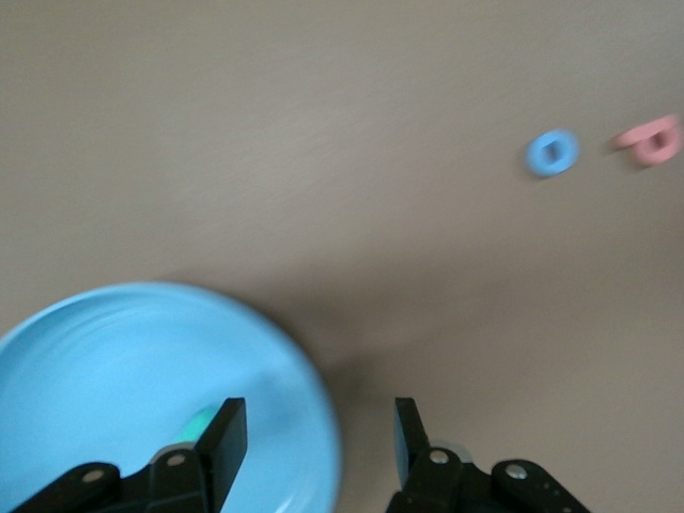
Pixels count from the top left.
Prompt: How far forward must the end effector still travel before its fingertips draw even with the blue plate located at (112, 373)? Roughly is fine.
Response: about 7 centimetres

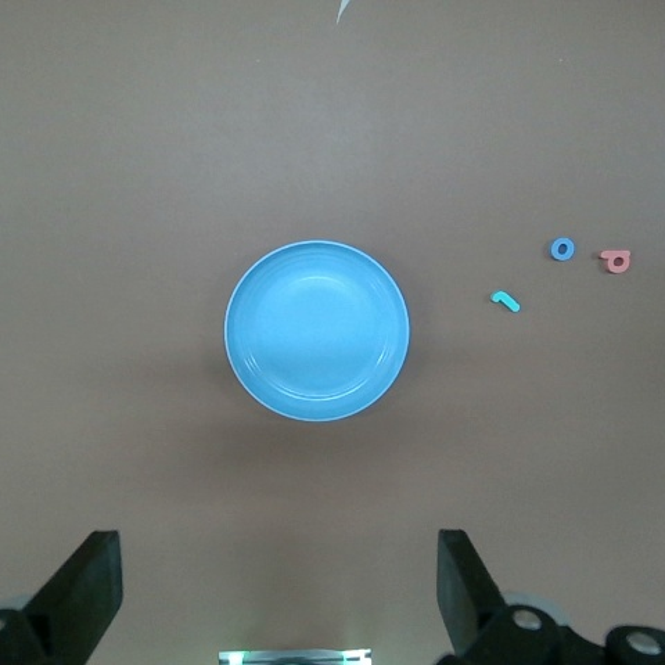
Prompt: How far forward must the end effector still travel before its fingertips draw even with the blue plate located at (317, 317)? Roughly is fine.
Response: about 43 centimetres

